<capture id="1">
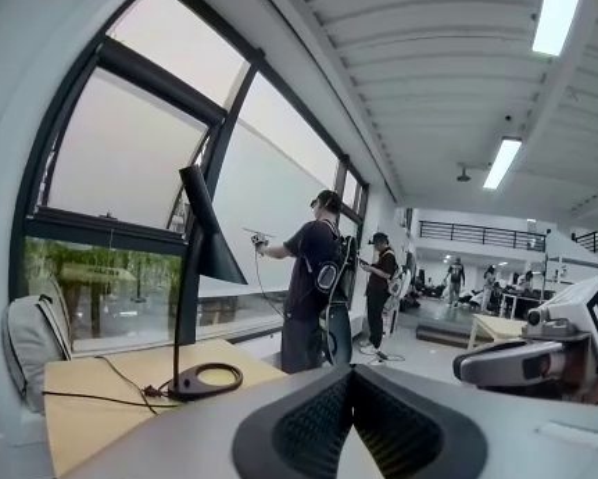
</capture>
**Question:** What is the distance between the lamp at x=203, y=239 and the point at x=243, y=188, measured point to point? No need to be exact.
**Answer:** roughly 1.2 meters

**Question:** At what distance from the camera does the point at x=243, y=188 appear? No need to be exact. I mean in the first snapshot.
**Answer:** roughly 1.6 meters

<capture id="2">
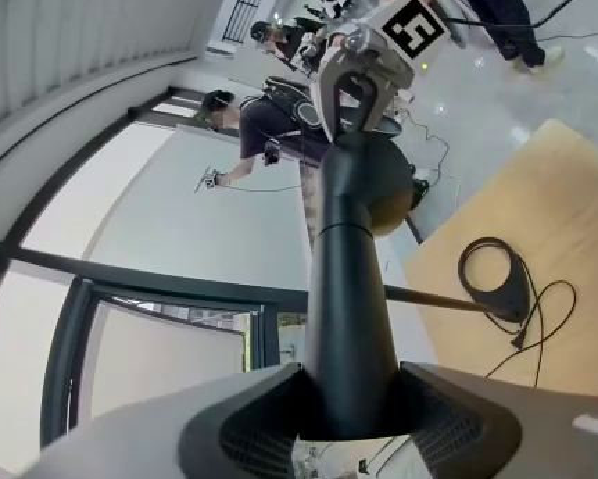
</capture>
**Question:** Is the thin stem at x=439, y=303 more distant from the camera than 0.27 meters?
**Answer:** nope

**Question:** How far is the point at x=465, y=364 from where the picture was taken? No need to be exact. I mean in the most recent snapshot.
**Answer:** roughly 0.3 meters

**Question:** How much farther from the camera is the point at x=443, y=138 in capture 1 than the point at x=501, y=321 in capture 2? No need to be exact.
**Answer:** 1.9 meters

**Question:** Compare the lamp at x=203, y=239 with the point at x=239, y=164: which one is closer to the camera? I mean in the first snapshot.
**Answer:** the lamp at x=203, y=239

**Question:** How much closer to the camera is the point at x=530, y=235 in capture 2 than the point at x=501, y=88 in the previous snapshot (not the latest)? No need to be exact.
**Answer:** 0.9 meters

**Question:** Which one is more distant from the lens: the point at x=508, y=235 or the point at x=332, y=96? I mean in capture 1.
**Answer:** the point at x=508, y=235

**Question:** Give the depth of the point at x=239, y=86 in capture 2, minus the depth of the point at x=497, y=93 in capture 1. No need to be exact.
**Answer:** 1.3 meters

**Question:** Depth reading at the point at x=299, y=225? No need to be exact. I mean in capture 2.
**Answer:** roughly 1.6 meters

